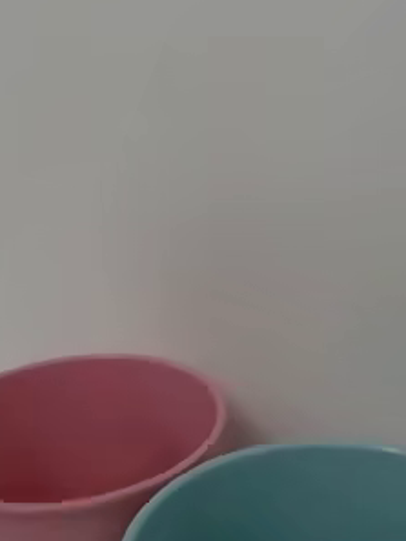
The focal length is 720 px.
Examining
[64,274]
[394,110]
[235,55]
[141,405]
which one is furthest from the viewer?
[64,274]

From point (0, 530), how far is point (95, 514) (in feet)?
0.142

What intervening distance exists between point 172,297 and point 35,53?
0.647ft

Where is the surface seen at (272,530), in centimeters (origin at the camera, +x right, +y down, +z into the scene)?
(3.3, 12.6, 34.7)

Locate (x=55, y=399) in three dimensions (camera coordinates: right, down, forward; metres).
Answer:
(-0.095, 0.083, 0.457)

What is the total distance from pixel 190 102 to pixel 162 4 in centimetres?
5.6

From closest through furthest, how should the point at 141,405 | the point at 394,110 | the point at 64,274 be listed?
the point at 394,110 → the point at 141,405 → the point at 64,274

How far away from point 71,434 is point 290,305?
177 mm

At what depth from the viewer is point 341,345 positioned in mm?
369

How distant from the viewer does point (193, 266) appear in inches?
17.06

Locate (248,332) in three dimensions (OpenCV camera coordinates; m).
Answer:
(0.026, 0.036, 0.413)

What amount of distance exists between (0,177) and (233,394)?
270 mm

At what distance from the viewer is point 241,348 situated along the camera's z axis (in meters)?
0.422

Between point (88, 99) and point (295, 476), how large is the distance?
270 mm

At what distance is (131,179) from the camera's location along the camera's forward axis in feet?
1.489

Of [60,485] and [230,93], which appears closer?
[230,93]

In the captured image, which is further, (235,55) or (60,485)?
(60,485)

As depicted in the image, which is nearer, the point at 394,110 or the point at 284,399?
the point at 394,110

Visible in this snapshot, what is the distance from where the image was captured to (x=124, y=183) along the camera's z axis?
1.506 ft

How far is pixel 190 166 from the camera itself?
1.359ft

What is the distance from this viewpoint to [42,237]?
1.798 ft

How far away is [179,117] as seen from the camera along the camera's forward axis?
0.410 m

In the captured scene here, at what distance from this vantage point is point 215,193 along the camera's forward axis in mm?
405
